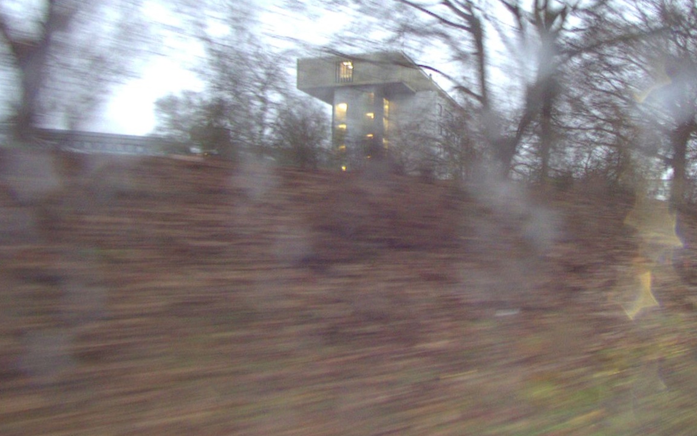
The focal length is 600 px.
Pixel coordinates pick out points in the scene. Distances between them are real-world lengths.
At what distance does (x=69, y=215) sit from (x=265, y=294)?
203 cm

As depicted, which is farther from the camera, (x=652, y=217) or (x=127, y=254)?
(x=652, y=217)

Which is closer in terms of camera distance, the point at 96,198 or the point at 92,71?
the point at 96,198

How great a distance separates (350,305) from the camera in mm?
5675

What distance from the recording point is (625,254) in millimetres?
10083

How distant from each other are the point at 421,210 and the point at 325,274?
3.04 meters

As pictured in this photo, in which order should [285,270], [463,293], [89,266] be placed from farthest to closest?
[463,293] → [285,270] → [89,266]

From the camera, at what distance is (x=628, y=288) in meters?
8.45

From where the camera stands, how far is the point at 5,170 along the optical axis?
20.0 feet

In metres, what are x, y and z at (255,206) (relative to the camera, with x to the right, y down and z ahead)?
(-1.12, -0.14, 7.54)

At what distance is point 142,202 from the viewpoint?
6.61m

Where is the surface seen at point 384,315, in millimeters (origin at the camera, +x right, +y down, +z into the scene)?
(348, 899, 5733)

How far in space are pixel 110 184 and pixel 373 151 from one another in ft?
15.2

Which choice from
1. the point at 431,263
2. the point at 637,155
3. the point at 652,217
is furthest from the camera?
the point at 637,155

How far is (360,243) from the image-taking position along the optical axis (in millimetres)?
6949

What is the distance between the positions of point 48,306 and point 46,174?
2325 millimetres

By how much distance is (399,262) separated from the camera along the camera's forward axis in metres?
7.10

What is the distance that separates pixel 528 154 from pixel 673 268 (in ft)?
10.4

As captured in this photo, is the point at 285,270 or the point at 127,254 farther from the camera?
the point at 285,270

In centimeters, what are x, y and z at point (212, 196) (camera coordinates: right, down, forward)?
(-161, -24, 732)

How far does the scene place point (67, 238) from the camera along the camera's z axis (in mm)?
5582

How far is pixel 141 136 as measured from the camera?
88.7ft

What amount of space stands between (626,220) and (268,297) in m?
8.08
